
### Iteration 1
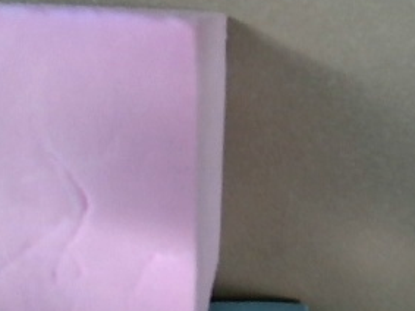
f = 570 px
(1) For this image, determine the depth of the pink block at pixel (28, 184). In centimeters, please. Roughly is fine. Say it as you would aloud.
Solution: nine centimetres
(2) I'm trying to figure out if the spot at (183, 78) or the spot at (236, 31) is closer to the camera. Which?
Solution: the spot at (183, 78)
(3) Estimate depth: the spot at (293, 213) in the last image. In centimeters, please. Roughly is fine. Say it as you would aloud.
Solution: fifteen centimetres

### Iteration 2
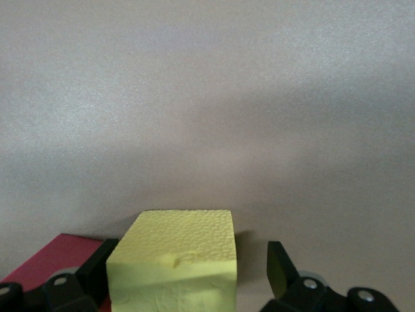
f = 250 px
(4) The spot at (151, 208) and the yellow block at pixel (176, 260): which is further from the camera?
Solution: the spot at (151, 208)
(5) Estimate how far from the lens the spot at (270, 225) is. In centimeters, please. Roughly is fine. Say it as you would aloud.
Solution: seventeen centimetres
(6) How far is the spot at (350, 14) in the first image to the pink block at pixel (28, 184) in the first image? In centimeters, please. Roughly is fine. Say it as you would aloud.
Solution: nine centimetres
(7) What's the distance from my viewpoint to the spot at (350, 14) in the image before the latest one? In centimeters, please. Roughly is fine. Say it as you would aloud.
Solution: fourteen centimetres
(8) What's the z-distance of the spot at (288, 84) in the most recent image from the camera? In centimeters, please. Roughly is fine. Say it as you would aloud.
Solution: fifteen centimetres
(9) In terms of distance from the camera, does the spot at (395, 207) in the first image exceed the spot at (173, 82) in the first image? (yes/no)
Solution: yes
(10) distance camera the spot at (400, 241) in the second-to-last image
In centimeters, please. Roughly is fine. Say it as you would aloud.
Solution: fifteen centimetres
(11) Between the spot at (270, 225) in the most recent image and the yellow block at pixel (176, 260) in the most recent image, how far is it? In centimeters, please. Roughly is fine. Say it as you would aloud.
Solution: eight centimetres
